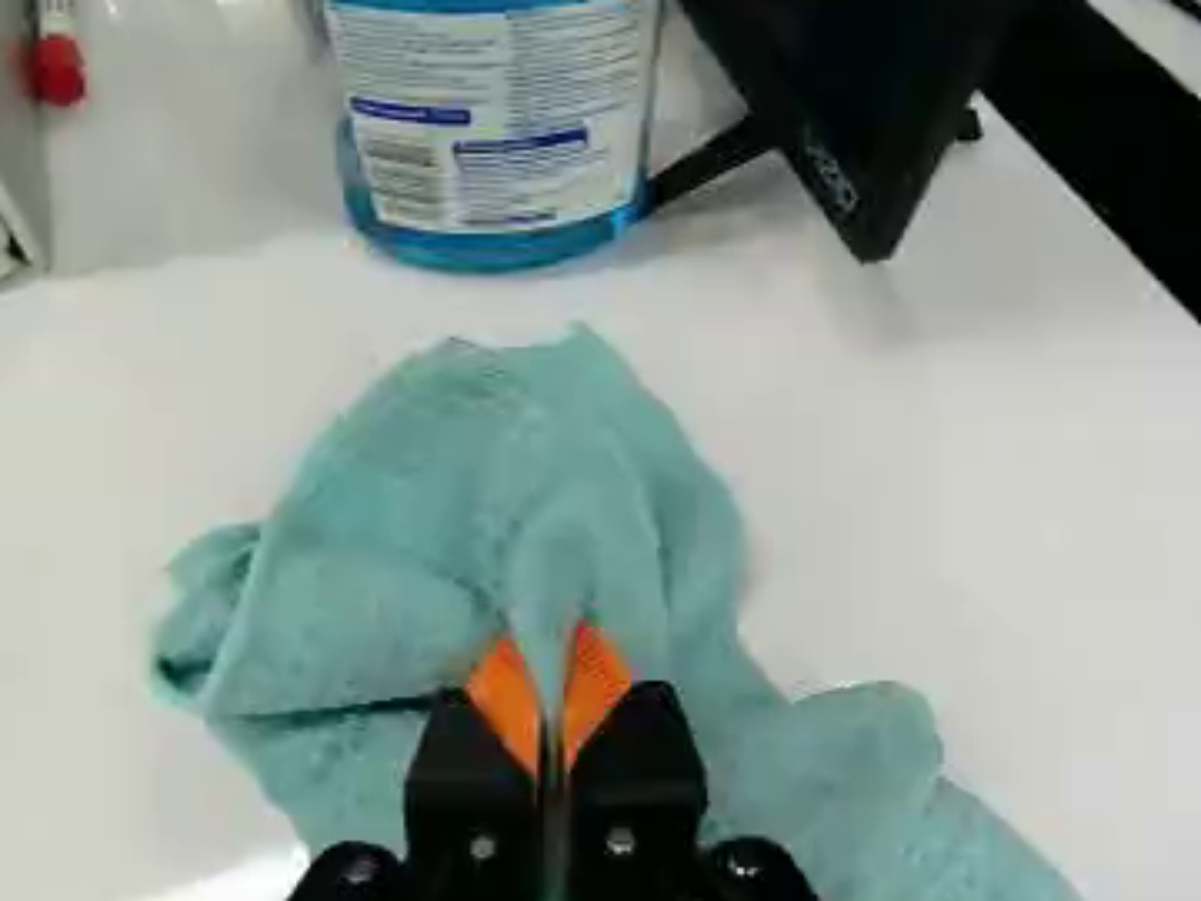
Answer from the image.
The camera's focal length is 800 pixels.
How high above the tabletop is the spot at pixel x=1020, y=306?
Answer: 0.0 centimeters
